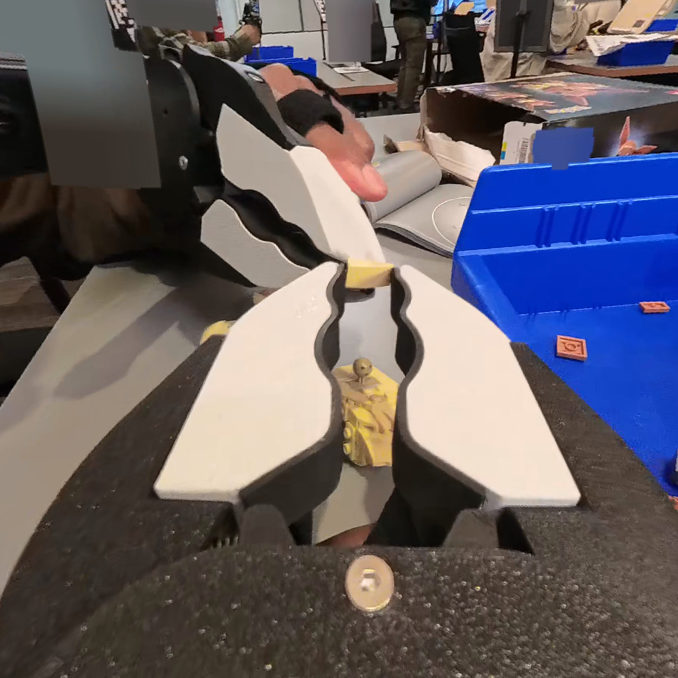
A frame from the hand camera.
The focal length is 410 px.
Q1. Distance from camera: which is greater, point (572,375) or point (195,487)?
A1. Point (572,375), by depth.

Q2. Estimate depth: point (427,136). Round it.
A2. Its depth is about 55 centimeters.

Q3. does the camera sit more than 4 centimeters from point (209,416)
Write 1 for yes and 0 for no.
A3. 1

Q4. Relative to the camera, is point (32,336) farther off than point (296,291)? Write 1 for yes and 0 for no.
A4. 1

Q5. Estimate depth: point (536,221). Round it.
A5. Approximately 24 centimeters.

